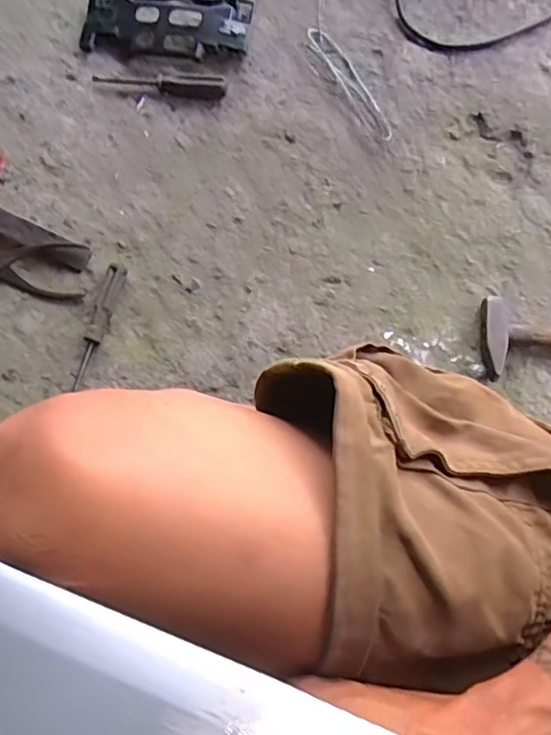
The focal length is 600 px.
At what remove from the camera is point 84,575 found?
8.44 inches

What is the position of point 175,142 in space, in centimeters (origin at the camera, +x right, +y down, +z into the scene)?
(-12.0, -27.2, 73.1)

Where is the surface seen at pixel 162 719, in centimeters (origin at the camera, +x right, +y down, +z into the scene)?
(-3.6, 11.2, 18.8)

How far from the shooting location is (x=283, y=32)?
0.764m

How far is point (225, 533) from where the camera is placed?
0.227m

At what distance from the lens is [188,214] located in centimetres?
70.5

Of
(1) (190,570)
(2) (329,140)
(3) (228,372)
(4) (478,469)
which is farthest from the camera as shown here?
(2) (329,140)

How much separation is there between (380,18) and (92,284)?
49.3cm

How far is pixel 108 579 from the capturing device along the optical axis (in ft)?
0.707

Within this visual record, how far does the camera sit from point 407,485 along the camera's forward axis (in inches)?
10.10

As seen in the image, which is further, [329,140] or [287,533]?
[329,140]

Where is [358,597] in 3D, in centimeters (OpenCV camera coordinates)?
(3.2, 8.9, 23.0)

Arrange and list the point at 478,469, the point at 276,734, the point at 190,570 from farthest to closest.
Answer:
1. the point at 478,469
2. the point at 190,570
3. the point at 276,734

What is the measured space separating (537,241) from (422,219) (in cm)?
13.4

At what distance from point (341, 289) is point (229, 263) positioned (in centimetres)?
13.1

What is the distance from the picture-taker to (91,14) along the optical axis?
76.4 centimetres

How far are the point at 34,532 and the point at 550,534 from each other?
0.230m

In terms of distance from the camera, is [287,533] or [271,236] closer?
[287,533]

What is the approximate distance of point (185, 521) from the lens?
22.5 centimetres

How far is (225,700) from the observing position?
0.632ft

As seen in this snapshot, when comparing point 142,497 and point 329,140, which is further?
point 329,140

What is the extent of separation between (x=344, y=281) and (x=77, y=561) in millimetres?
514

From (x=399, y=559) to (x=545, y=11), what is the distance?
0.806m
